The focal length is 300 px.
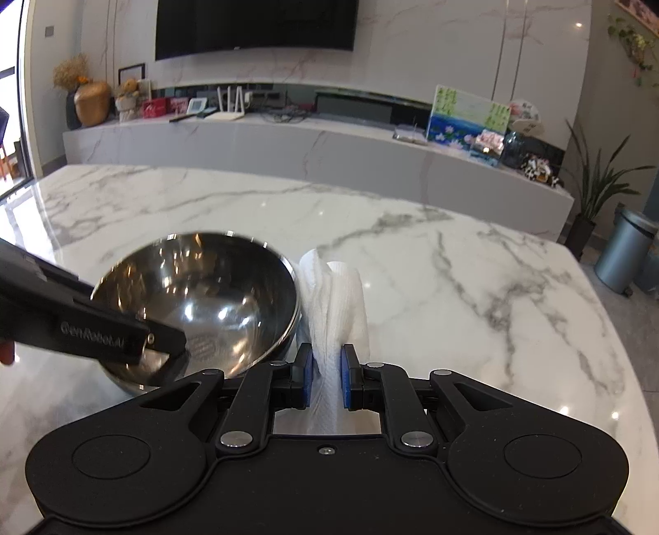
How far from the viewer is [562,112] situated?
3.507ft

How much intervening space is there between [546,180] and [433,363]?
144.0cm

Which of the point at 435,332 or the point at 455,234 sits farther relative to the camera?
the point at 455,234

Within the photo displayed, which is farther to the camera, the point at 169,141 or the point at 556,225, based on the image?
the point at 169,141

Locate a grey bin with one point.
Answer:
(626, 250)

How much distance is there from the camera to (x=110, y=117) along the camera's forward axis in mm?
1681

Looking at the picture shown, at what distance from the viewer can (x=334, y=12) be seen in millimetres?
1037

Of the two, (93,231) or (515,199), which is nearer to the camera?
(93,231)

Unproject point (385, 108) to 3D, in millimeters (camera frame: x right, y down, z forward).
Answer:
(303, -876, 1418)

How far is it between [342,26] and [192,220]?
1.324m

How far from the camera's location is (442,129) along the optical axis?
4.351 feet

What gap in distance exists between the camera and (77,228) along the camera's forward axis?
33.1 centimetres

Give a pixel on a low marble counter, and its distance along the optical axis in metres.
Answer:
[288,147], 1.357 metres

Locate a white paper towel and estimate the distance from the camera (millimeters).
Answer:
(333,305), 152 millimeters

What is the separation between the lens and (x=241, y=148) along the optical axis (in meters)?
1.402

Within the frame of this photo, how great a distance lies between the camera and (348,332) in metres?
0.146

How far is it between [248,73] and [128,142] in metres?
0.870

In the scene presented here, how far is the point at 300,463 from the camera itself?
1.98 inches

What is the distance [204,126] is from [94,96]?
1.171 m

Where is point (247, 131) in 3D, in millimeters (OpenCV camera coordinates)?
(-389, -709, 1345)
